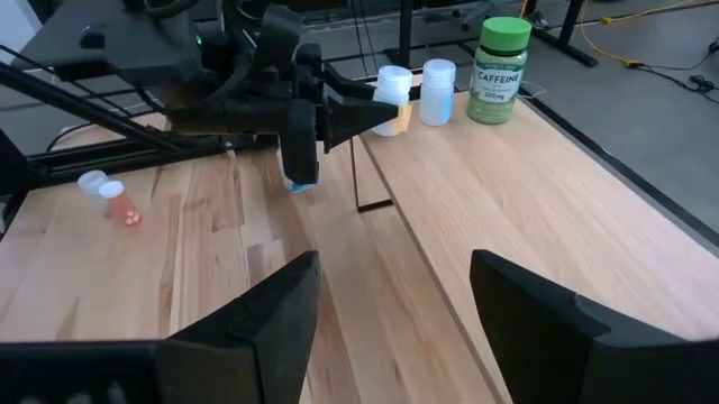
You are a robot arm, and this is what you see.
- If the wrist turned the camera toward the cap located at x=506, y=29, would it be turning right or left?
1. right 2. left
- 1
- If a tool sits on the right side of the cap located at x=506, y=29 in the camera's view and pushes it sideways, will the cap located at x=506, y=29 move away from the gripper?
1. no 2. yes
- 1
